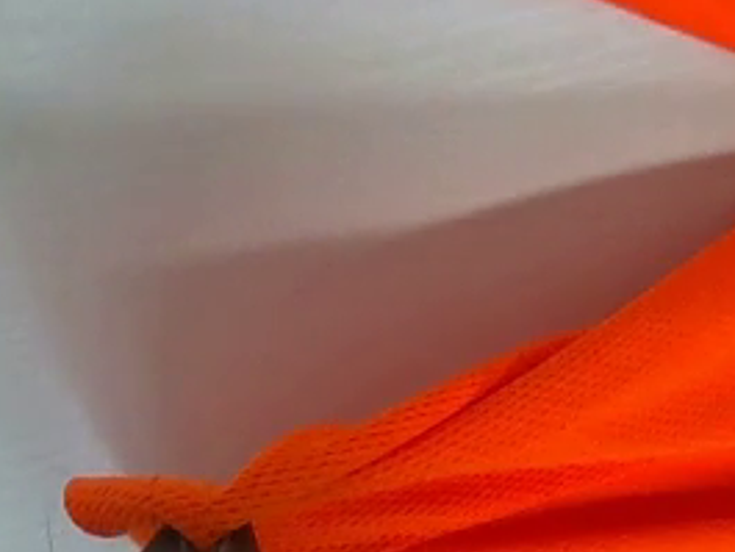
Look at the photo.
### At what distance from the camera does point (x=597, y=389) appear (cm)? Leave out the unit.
22.8

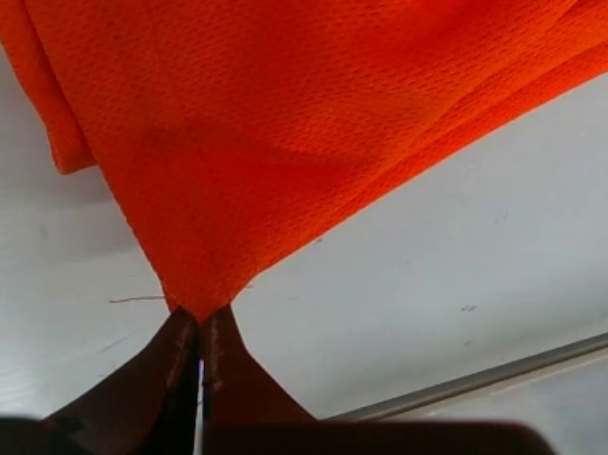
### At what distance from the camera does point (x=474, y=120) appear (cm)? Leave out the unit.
17.2

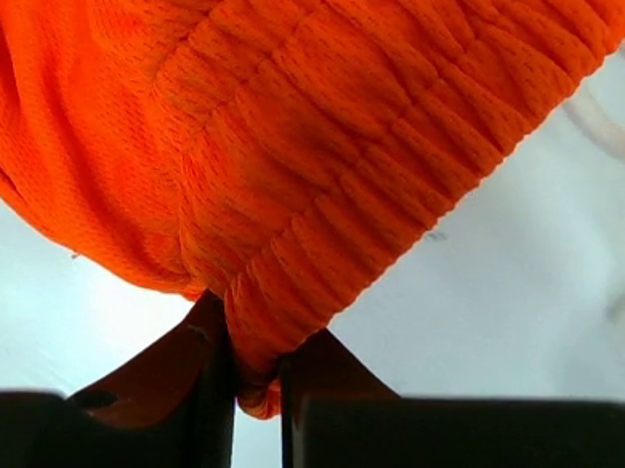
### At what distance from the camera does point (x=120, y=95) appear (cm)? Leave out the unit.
15.4

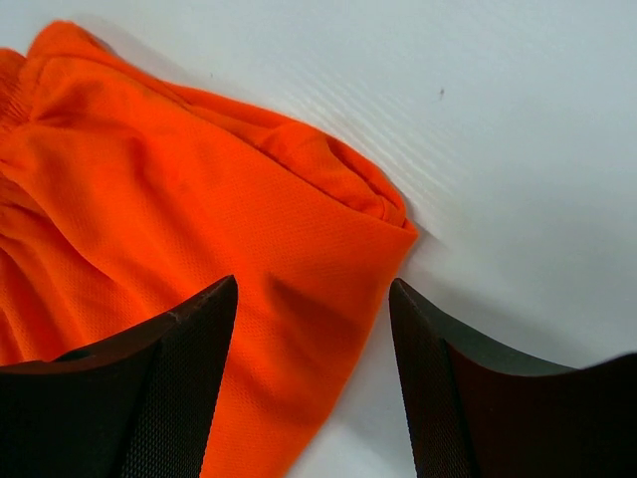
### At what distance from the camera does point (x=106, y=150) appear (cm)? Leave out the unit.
20.9

